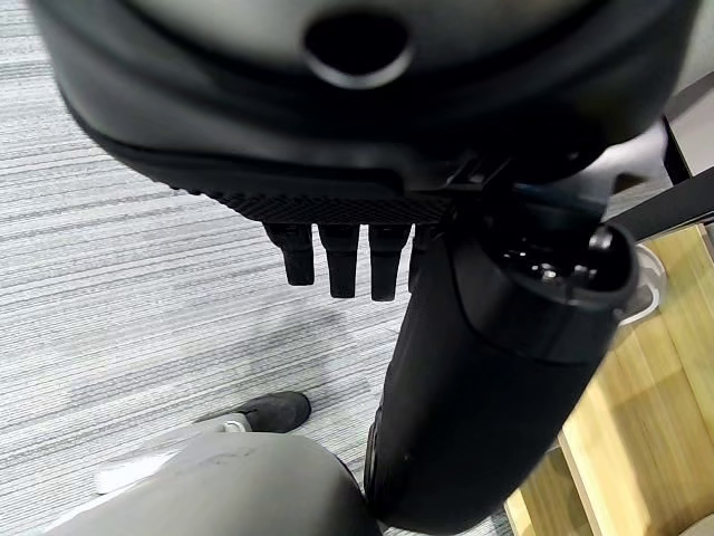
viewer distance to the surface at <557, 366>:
5.3 cm.
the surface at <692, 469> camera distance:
39.6 cm.
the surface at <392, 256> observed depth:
15.3 cm.
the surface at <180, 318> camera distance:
52.5 cm.
